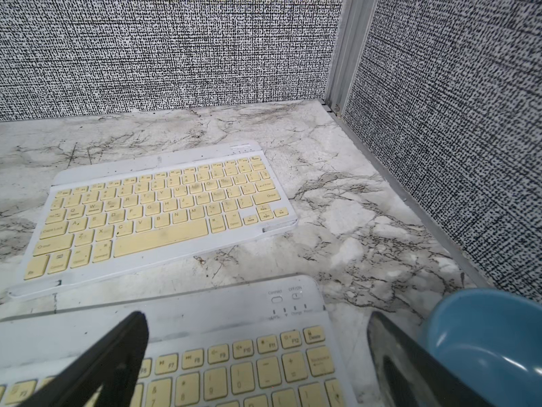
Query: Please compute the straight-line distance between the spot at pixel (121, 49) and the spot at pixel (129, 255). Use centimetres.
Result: 29.2 cm
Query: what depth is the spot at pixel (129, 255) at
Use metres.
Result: 0.200 m
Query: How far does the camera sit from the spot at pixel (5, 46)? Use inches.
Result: 11.1 in
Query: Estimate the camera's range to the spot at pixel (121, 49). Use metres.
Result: 0.314 m
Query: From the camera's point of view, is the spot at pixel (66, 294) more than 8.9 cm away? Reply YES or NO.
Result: YES
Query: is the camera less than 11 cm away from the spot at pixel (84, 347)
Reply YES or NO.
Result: NO
